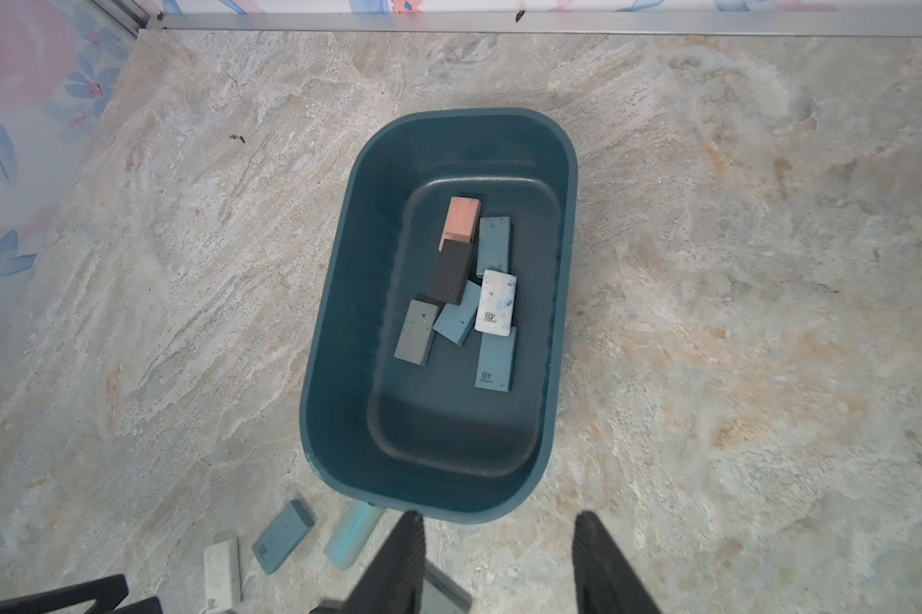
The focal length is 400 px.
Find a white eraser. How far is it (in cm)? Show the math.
Pixel: (498, 290)
Endpoints: (491, 333), (502, 272)
Span in the image = √((502 − 491)² + (333 − 272)²) = 62 px
True span ≈ 4.5 cm
Depth = focal length × true span / span in the image = 400 × 4.5 / 62 = 29.0 cm
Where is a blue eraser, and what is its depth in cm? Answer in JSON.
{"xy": [292, 524], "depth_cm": 30.0}
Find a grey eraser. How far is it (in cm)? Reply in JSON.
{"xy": [415, 340], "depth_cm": 30.7}
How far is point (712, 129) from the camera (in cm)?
30.4
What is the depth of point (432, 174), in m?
0.335
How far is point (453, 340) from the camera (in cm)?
29.9
